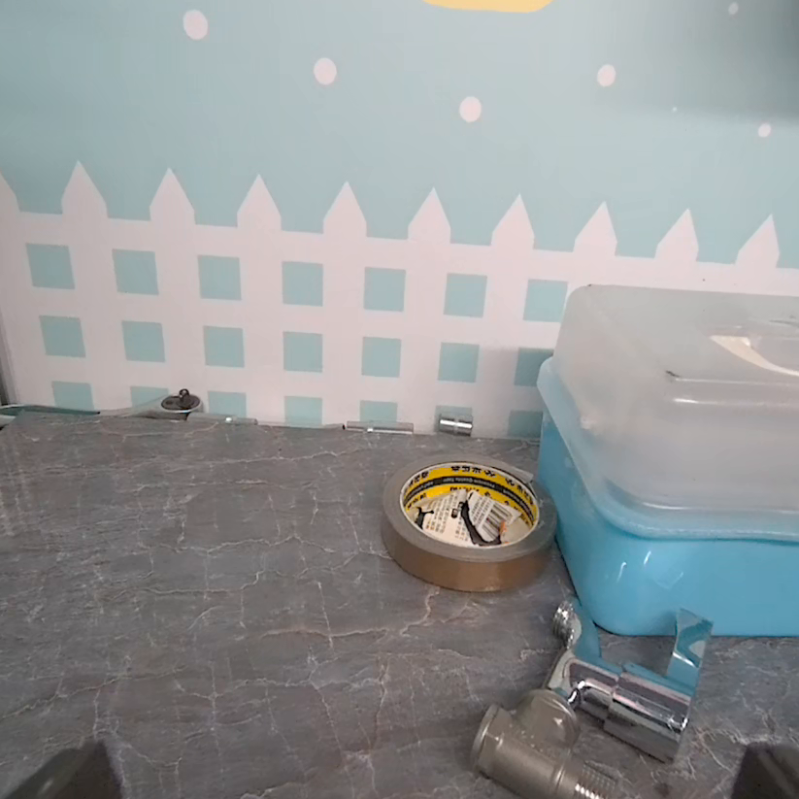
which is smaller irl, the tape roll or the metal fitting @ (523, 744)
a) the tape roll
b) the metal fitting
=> b
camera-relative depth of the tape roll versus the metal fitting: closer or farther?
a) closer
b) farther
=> b
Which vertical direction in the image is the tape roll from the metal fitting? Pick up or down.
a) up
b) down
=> a
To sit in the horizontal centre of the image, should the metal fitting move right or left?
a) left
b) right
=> a
